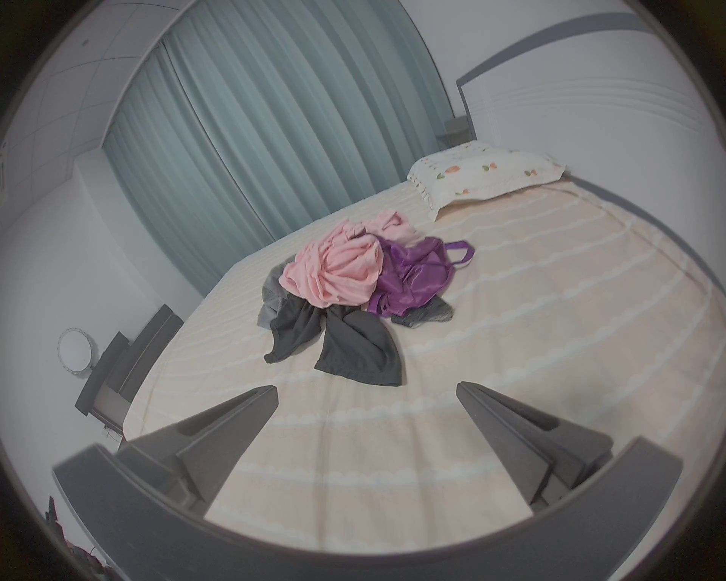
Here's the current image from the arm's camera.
Q1. Is it more than 5 inches from the camera to the surface at (438, 360)? (Y/N)
A1. Y

Q2. Is it more than 12 inches from the camera to the surface at (495, 142)? (Y/N)
A2. Y

Q3. Is it more than 40 inches from the camera to the surface at (219, 206)? (Y/N)
A3. Y

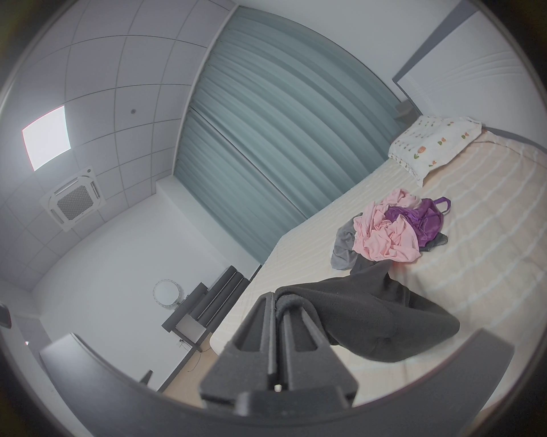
Q4. Is it more than 100 inches from the camera to the surface at (277, 96)? (Y/N)
A4. N

Q5. Is it more than 50 inches from the camera to the surface at (245, 264)? (Y/N)
A5. Y

Q6. Is it more than 200 inches from the camera to the surface at (268, 241)? (Y/N)
A6. N

